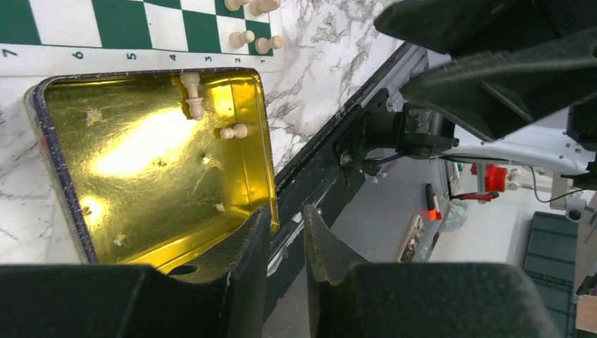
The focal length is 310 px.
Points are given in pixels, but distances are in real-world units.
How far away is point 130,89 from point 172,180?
8.6cm

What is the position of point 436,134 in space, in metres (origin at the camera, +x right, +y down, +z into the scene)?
(0.194, -0.055, 0.437)

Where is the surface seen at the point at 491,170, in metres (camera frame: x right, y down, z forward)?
(0.828, -0.007, 1.320)

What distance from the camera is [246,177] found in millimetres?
344

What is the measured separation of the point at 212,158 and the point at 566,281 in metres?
2.76

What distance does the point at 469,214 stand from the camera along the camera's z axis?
2676 millimetres

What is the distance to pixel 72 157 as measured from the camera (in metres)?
0.23

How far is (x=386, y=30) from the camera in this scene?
0.524 ft

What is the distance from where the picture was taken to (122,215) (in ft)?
0.84

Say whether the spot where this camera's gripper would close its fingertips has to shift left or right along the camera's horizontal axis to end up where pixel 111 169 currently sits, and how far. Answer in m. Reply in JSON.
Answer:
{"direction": "left", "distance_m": 0.147}

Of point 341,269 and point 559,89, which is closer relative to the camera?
point 341,269

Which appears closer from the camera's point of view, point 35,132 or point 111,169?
point 35,132

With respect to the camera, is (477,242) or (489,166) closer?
(489,166)

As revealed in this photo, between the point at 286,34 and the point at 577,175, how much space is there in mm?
460

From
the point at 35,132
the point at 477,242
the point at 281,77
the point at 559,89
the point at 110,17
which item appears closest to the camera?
the point at 559,89

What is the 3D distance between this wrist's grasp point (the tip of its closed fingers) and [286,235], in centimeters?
28.1

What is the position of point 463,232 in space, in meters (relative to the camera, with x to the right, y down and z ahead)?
(1.402, 0.515, 2.618)

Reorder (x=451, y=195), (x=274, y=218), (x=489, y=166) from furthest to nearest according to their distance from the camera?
(x=489, y=166) → (x=451, y=195) → (x=274, y=218)

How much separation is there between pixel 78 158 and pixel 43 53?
0.245 ft

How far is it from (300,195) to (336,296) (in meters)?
0.40

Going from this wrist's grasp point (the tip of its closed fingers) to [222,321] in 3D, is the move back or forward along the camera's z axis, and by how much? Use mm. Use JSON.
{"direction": "back", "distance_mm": 93}

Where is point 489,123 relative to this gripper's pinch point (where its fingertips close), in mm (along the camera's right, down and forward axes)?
(116, -47, 26)

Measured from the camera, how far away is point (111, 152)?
24.4cm

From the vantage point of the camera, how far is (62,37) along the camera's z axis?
0.21 m

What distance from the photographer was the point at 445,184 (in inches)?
37.42

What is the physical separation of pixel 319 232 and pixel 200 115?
0.721 ft

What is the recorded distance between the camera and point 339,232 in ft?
1.71
